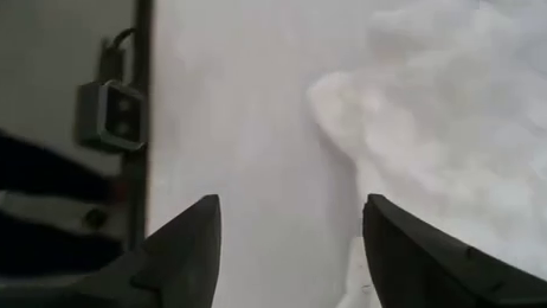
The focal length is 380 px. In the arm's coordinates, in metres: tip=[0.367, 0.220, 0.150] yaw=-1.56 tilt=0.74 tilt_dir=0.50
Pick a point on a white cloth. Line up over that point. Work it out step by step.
White cloth: at (489, 111)
Where the gripper would land: (362, 234)
Gap right in the image ≈ 0.076 m
Gap up in the image ≈ 0.068 m
Image right, in the arm's axes = (cos(yaw), sin(yaw)) = (cos(-1.56), sin(-1.56)) = (0.011, -1.000)
Image up, in the arm's axes = (-sin(yaw), cos(yaw)) = (1.000, 0.011)
Move = gap right * image right + gap up * image up = 0.076 * (0.011, -1.000) + 0.068 * (1.000, 0.011) = (0.069, -0.075) m
Target = tip + move = (0.367, 0.220) + (0.069, -0.075) = (0.436, 0.145) m
Distance to move = sqrt(0.069^2 + (-0.075)^2) = 0.102 m
Lined up before the move (within 0.02 m)? 0.102 >= 0.02, so no
